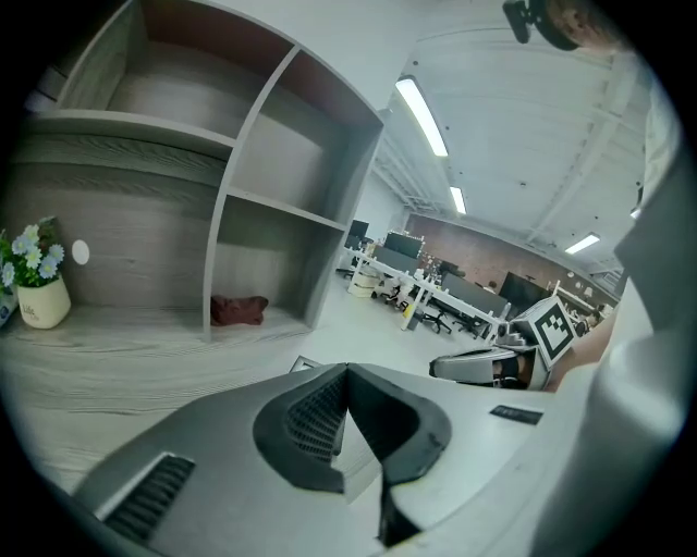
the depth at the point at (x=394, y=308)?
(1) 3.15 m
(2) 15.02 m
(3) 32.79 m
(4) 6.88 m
1
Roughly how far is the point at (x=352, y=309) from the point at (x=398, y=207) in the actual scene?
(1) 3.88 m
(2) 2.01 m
1
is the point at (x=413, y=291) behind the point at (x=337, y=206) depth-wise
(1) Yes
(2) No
1
